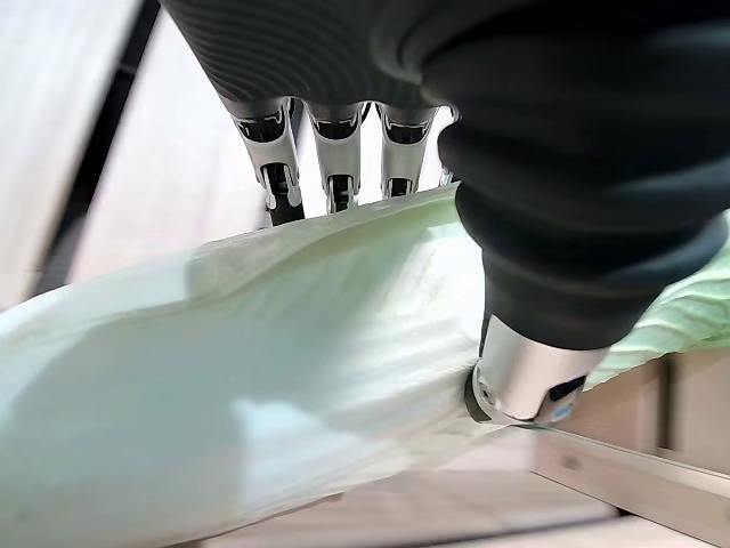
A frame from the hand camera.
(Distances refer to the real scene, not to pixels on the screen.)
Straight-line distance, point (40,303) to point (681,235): 16 centimeters.
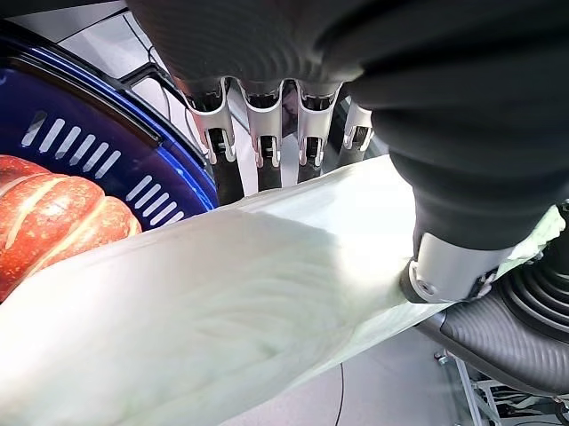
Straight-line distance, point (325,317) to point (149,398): 7 centimeters.
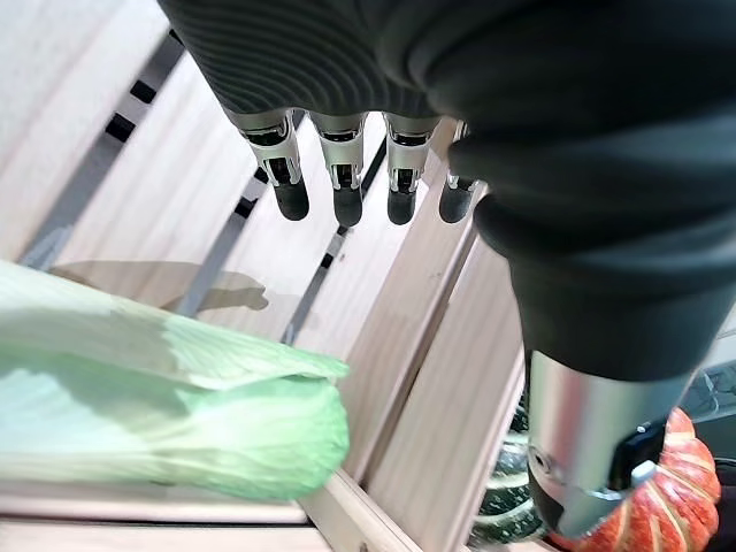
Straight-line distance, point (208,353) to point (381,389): 14 centimeters.
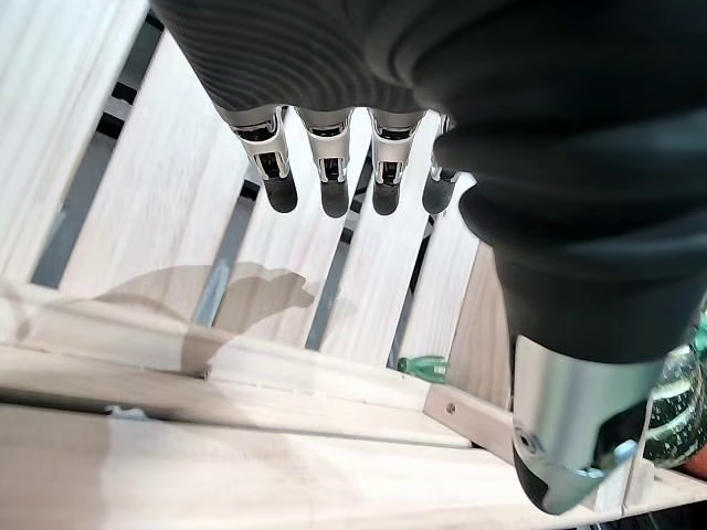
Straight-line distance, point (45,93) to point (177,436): 17 centimeters.
